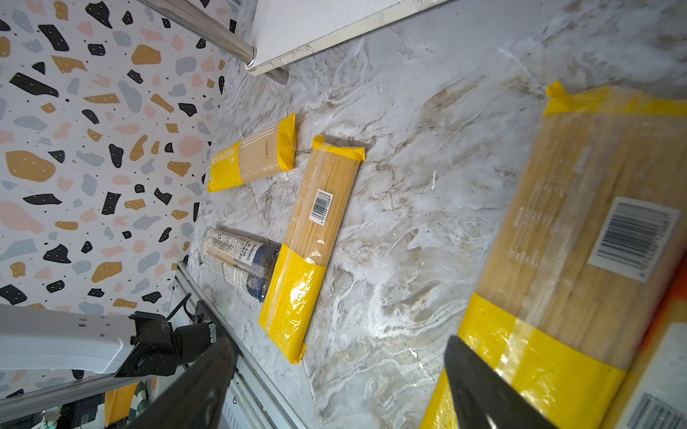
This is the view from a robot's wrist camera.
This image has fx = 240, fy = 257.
<question>What's the distance to the surface at 178,253 from the camera position in millimeters?</question>
<answer>703 mm</answer>
<question>The surface at 508,223 is how far from the camera in millimeters?</question>
<answer>173 mm</answer>
<question>Work out whether the surface at 501,388 or the surface at 188,125 is the more distant one.</question>
<answer>the surface at 188,125</answer>
<question>Please tell me the depth of the surface at 224,345 as seen from the camera. Answer in millimeters.</question>
<answer>89 mm</answer>
<question>Using depth, how far is the surface at 492,284 from the surface at 508,223 in millimeters?</question>
<answer>42 mm</answer>
<question>the surface at 242,369 or the surface at 492,284 nearer to camera</question>
<answer>the surface at 492,284</answer>
